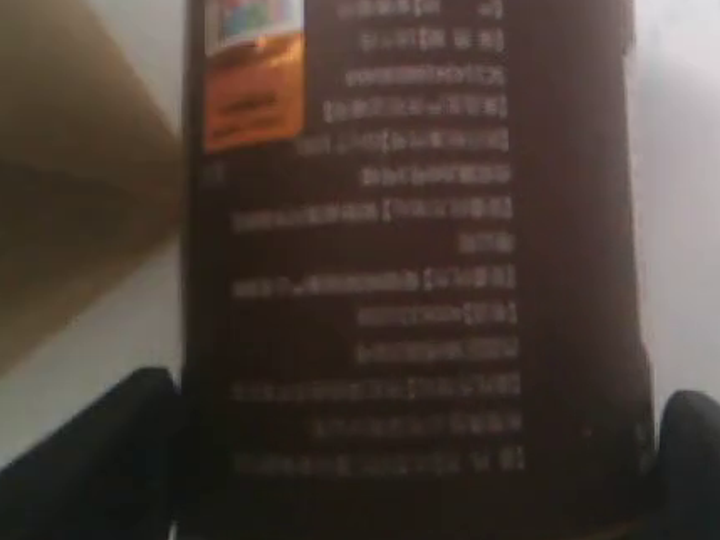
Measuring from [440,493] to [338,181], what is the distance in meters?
0.04

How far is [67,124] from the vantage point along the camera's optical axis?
144mm

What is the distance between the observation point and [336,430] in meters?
0.09

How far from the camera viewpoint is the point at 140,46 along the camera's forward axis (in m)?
0.17

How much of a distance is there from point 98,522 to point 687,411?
74 mm

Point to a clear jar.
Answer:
(410, 244)

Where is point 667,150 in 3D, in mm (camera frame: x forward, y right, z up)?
(144, 55, 22)

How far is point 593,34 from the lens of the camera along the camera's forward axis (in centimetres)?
10.0

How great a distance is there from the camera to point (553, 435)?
0.09 metres

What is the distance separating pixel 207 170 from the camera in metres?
0.10

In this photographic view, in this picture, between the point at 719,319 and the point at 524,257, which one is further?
the point at 719,319

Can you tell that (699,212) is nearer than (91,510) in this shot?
No

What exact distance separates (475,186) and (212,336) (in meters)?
0.04

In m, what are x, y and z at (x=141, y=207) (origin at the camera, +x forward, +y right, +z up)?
(0.161, -0.041, 0.012)

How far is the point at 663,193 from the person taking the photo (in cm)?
14.4

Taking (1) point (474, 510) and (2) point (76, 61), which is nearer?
(1) point (474, 510)

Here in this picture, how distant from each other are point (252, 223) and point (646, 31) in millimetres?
91

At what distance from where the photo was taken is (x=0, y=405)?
17.7 cm
